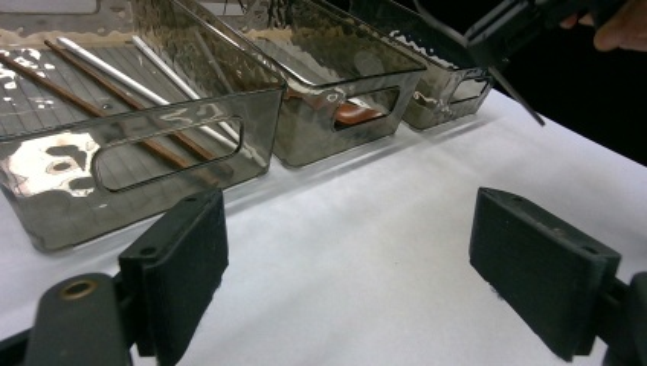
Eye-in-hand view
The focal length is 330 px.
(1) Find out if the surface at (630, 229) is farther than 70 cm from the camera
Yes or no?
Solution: no
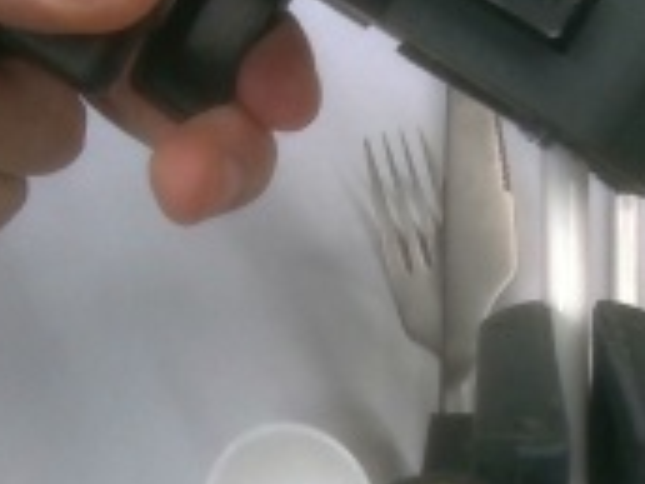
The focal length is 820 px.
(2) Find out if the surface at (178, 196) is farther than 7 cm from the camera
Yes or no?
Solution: yes
